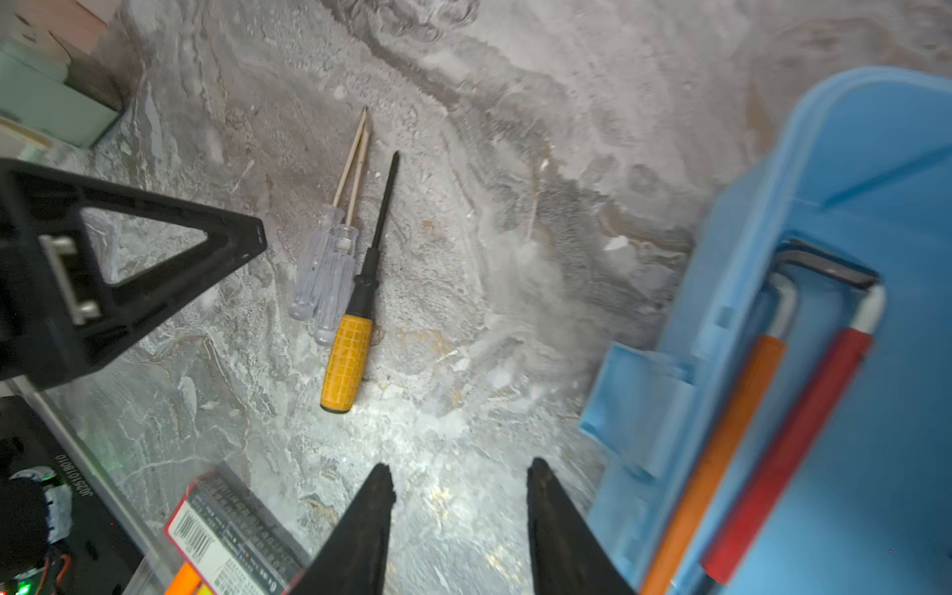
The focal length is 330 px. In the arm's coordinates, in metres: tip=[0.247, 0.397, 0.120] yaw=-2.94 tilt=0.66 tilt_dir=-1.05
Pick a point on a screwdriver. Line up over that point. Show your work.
Screwdriver: pixel (352, 341)
Going straight down, the gripper lands at: (493, 411)
Offset right in the image ≈ -0.081 m
Offset up in the image ≈ 0.039 m
Image right, in the arm's axes = (cos(yaw), sin(yaw)) = (cos(-2.94), sin(-2.94)) = (-0.980, -0.200)
Image up, in the arm's axes = (-sin(yaw), cos(yaw)) = (0.200, -0.980)
Move = offset right × image right + offset up × image up = -0.081 × (-0.980, -0.200) + 0.039 × (0.200, -0.980) = (0.087, -0.022) m
New position = tip + move = (0.247, 0.397) + (0.087, -0.022) = (0.334, 0.375) m
Distance to move = √(0.087² + (-0.022)²) = 0.090 m
Lined up before the move (within 0.02 m)? 0.090 ≥ 0.02, so no
